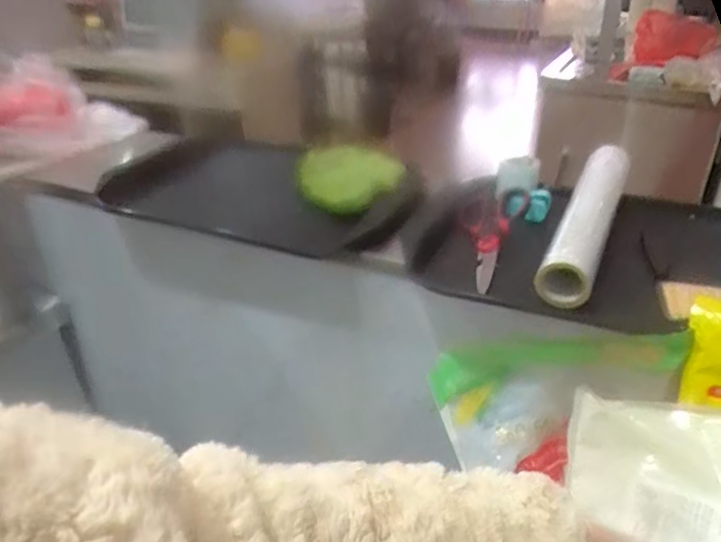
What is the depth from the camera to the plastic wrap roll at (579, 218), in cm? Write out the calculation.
Edges: (624, 150), (552, 306)
Actual span parallel to the image plane ~ 18.8 cm
Span in the image = sqrt((624 - 552)**2 + (306 - 150)**2) = 172 px
Focal length ~ 600 px
Distance from the camera = focal length * actual span / span in the image = 600 * 18.8 / 172 = 65.6 cm
